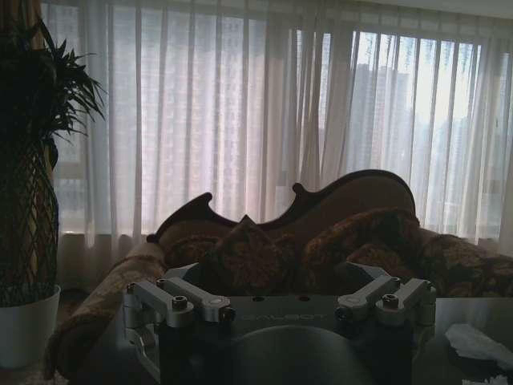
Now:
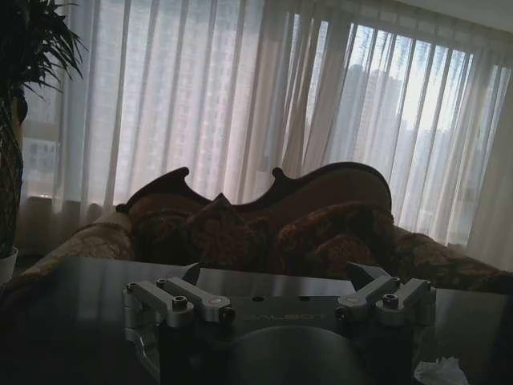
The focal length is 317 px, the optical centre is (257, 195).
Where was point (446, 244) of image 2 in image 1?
[476, 241]
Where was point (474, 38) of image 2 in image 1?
[480, 29]
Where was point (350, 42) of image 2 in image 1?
[354, 50]
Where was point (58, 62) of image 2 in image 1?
[81, 108]
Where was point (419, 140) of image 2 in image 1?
[436, 135]
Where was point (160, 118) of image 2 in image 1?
[178, 146]
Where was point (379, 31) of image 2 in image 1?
[382, 36]
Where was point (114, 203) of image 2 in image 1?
[142, 232]
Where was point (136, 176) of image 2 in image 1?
[161, 205]
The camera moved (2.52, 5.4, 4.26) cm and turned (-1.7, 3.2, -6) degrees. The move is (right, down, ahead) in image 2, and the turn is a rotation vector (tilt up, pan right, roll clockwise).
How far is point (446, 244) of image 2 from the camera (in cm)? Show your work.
In image 1: (476, 241)
Lens distortion: small
Corrected for the turn = (476, 241) rotated by (1.7, -3.2, 6) degrees = (445, 251)
Shift in y = 251 - 244 = 7 px, too small to triangulate
Depth by eye: about 300.6 cm
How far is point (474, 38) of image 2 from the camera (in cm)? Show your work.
In image 1: (480, 29)
Lens distortion: small
Corrected for the turn = (480, 29) rotated by (1.7, -3.2, 6) degrees = (473, 46)
Shift in y = 46 - 38 = 8 px, too small to triangulate
Depth by eye: about 272.9 cm
